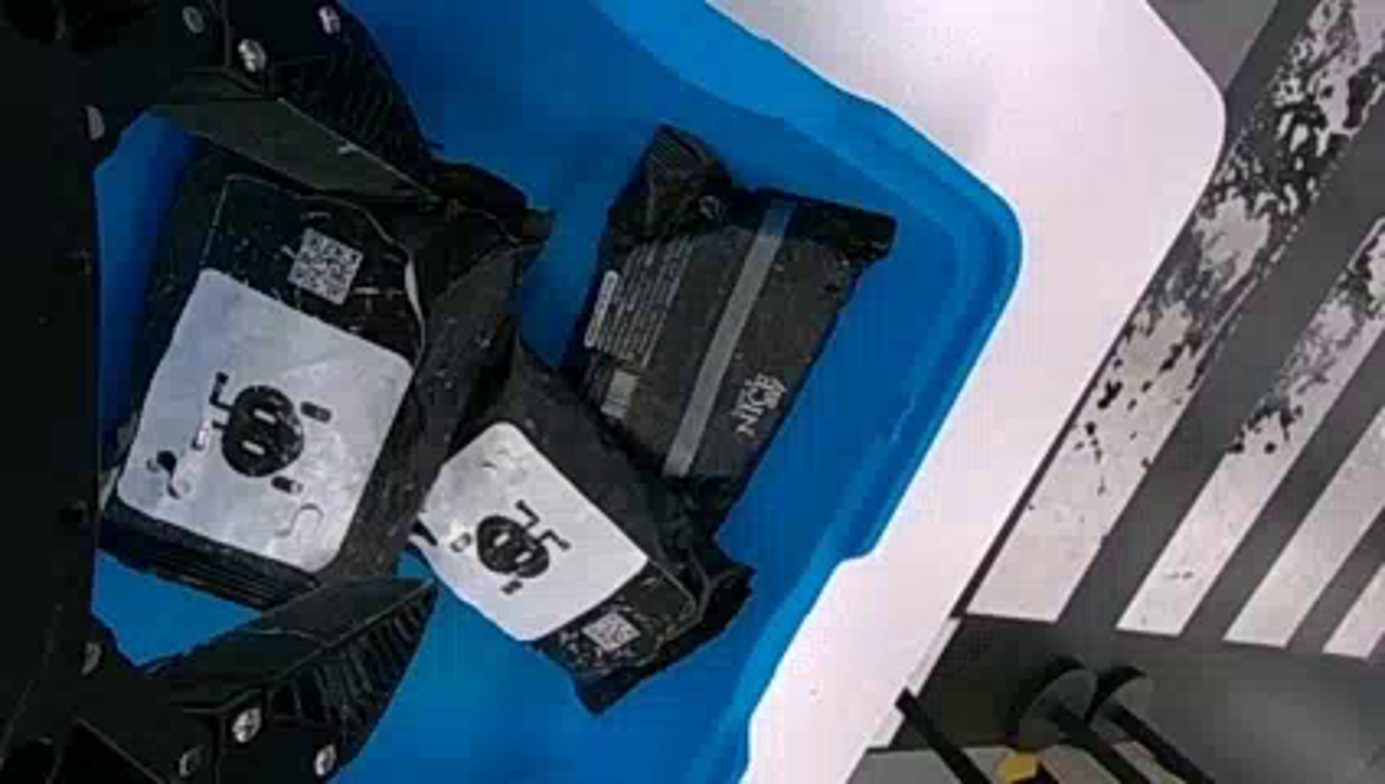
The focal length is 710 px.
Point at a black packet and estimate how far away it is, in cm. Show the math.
Position in the image: (560, 537)
Edge pixels: (488, 616), (635, 468)
Size in the image = √((635 - 488)² + (616 - 468)²) = 209 px
Actual size ≈ 6.7 cm
Distance from the camera = focal length · actual size / size in the image = 710 · 6.7 / 209 = 22.8 cm
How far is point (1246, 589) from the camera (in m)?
2.450
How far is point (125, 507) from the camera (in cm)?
17.9
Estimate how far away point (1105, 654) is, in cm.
219.0
